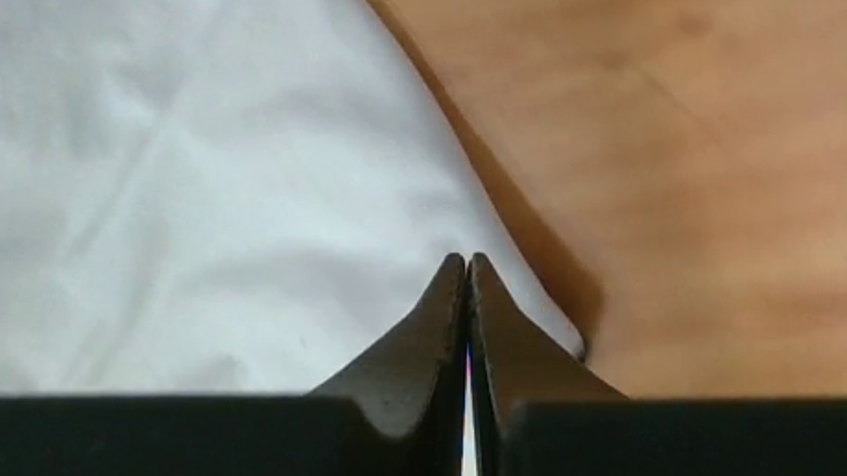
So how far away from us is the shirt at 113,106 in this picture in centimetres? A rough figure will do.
31 centimetres.

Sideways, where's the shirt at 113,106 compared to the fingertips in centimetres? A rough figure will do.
Left: 16 centimetres.

